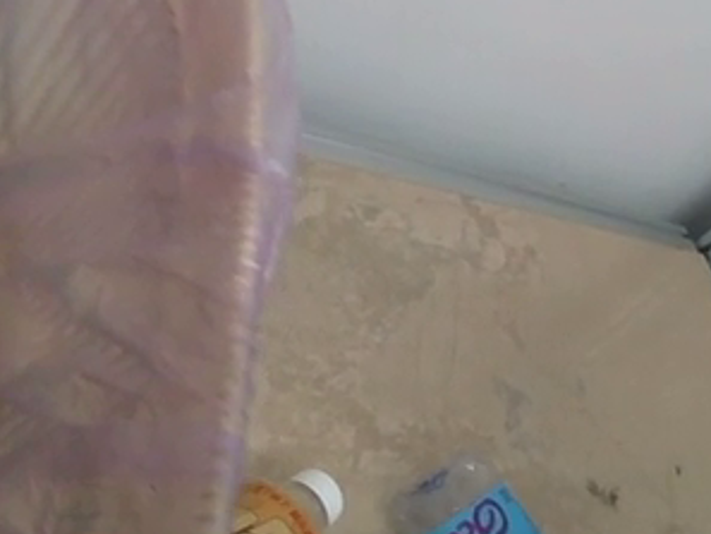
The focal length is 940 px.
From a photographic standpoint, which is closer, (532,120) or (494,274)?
(494,274)

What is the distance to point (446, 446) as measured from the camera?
599mm

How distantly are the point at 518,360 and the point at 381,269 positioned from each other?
0.125 m

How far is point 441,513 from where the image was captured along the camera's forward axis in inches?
20.22

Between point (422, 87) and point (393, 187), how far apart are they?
125mm

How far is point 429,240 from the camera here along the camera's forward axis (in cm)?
72.3

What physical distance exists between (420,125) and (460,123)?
0.040 meters

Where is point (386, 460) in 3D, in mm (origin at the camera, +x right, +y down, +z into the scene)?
(19, 115, 565)

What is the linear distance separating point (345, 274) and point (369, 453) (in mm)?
137

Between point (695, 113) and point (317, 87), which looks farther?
point (695, 113)

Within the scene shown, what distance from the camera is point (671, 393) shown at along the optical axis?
0.784 m

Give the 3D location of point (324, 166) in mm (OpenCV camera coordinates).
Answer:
(-23, -76, 706)

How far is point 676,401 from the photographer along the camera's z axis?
78.1 cm

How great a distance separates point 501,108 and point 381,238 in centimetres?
24.0

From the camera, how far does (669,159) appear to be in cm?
98.8

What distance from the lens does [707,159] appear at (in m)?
1.005

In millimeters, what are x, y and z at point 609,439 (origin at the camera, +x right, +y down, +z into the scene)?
(191, 129, 700)

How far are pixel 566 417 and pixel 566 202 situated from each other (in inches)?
10.92

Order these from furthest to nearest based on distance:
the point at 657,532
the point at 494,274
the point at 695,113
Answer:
the point at 695,113 → the point at 494,274 → the point at 657,532

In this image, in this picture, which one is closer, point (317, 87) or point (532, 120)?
point (317, 87)

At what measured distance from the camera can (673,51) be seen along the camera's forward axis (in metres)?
0.852

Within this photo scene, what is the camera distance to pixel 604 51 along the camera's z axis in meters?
0.831

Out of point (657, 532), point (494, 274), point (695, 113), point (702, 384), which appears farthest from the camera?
point (695, 113)
